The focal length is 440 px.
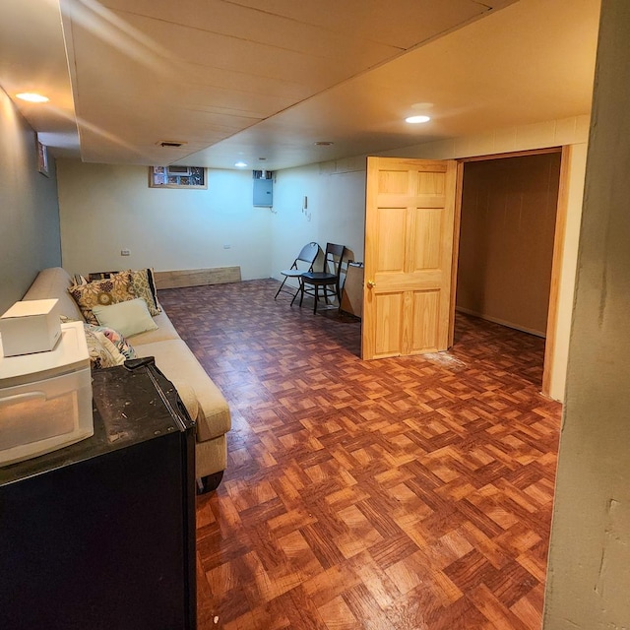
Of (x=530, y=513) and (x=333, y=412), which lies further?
(x=333, y=412)

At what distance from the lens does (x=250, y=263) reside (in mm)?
8281

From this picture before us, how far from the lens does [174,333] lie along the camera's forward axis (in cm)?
342

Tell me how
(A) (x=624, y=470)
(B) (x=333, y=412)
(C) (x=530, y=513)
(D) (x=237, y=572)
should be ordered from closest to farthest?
(A) (x=624, y=470) < (D) (x=237, y=572) < (C) (x=530, y=513) < (B) (x=333, y=412)

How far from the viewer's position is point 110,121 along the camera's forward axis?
3.07m

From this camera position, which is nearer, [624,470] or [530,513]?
[624,470]

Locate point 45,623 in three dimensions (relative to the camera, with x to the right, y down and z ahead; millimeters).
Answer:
(-612, 702, 995)

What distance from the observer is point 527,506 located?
6.89 feet

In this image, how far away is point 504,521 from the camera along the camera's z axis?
6.57ft

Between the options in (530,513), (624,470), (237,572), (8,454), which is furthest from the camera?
(530,513)

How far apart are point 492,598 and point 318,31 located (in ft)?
6.76

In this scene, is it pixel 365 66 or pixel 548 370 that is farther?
pixel 548 370

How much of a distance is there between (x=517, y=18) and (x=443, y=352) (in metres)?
3.20

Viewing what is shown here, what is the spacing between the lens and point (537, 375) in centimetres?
374

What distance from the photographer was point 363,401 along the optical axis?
3.21 metres

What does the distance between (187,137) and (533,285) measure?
12.9 ft

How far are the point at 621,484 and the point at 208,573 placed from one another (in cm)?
152

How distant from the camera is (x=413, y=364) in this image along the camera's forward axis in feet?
13.1

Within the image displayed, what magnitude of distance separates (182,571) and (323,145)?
4155mm

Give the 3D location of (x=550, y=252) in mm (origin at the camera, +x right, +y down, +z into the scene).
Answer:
(2544, -674, 4723)

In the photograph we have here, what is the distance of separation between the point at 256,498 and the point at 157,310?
2310 mm

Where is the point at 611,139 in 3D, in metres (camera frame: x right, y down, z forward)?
(0.48, -0.29, 0.71)

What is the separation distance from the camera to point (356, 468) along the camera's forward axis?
2.39 metres
